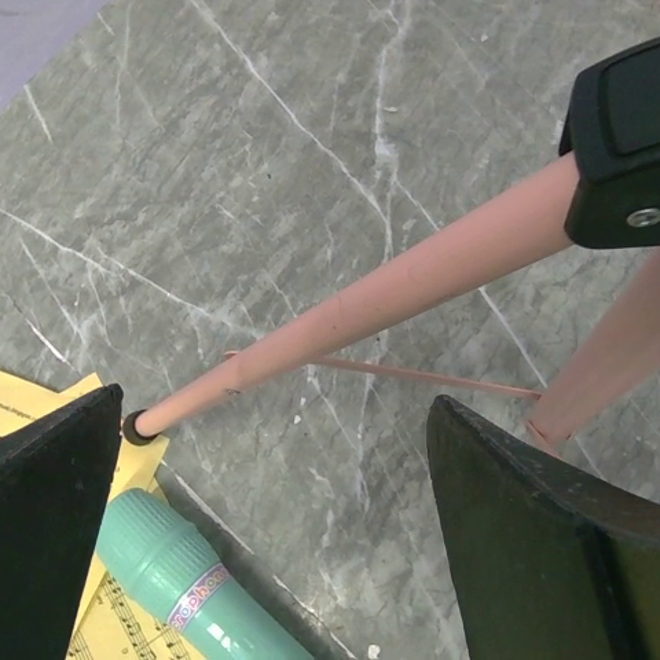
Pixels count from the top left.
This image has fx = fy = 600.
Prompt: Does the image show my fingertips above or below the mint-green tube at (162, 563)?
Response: In the image, the fingertips are above the mint-green tube at (162, 563).

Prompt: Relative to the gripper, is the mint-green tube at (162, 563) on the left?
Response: yes

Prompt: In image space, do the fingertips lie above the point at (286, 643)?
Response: Yes.

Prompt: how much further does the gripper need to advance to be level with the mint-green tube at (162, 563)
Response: About 12 mm, forward only.

